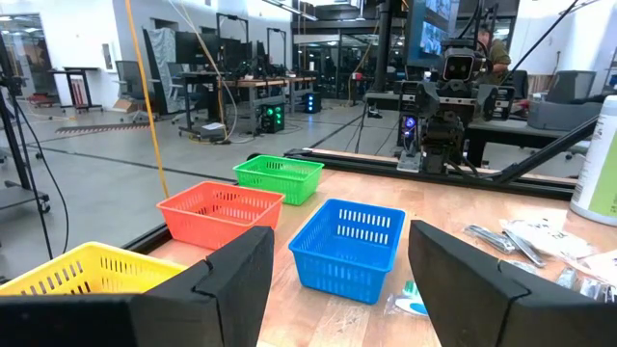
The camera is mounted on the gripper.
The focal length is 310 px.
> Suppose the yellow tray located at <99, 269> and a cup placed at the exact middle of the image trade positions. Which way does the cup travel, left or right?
Left
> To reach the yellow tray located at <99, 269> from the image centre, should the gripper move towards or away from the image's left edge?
Towards
